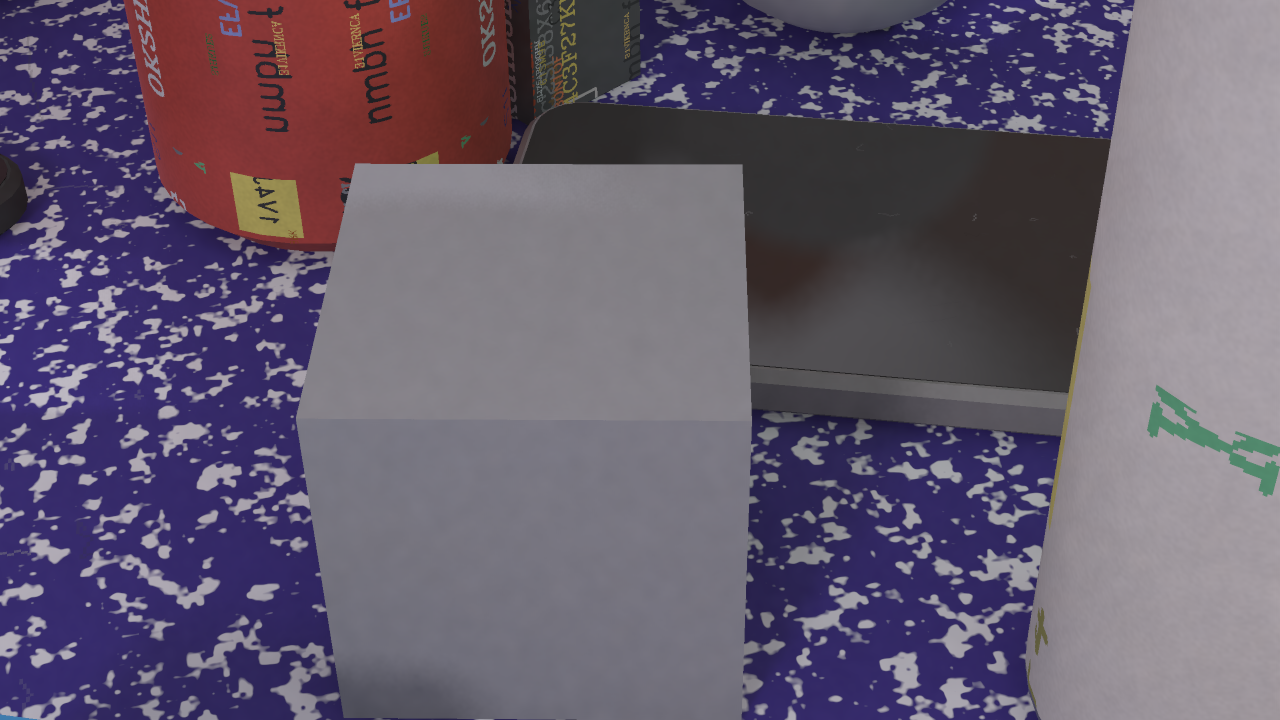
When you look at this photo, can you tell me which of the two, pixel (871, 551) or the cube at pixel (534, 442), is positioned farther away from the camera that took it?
pixel (871, 551)
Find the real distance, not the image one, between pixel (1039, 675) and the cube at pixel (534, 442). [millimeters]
about 70 mm
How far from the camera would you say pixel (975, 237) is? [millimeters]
about 314 mm
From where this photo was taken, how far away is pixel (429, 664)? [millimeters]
about 243 mm
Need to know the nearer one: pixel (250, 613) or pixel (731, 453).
pixel (731, 453)
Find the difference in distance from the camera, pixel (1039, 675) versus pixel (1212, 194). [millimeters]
about 60 mm
